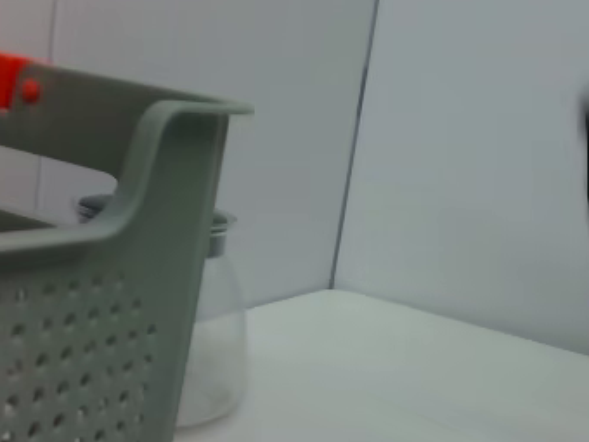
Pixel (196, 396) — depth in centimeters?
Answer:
58.8 cm
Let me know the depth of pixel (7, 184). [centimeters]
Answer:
62.6 cm
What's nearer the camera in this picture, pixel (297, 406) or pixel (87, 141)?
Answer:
pixel (87, 141)
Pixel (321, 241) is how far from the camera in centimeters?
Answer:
96.9 cm
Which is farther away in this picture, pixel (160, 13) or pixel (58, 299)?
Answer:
pixel (160, 13)
